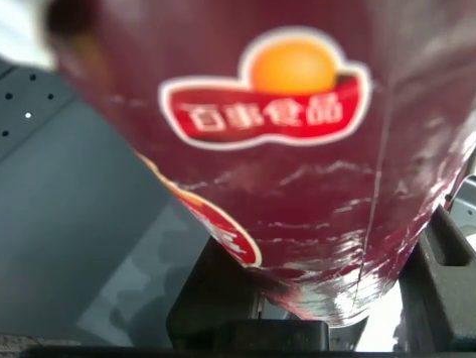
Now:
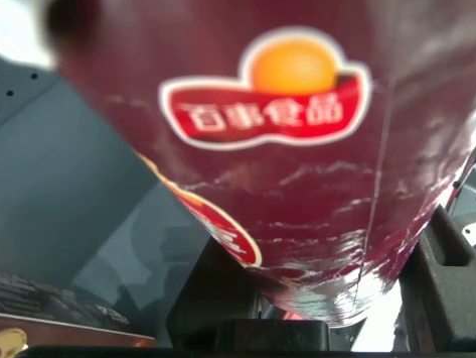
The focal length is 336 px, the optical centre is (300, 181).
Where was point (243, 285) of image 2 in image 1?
on the gripper
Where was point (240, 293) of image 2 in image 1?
on the gripper
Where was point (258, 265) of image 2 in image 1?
on the gripper
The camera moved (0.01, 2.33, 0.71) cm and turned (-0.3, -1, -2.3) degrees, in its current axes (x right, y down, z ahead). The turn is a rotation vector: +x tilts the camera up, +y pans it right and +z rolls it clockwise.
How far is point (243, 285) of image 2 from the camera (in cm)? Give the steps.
In image 1: it moves with the camera, so can't triangulate
Depth by eye ≈ 8.0 cm
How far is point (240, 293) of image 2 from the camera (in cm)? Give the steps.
In image 1: it moves with the camera, so can't triangulate
Depth by eye ≈ 7.8 cm
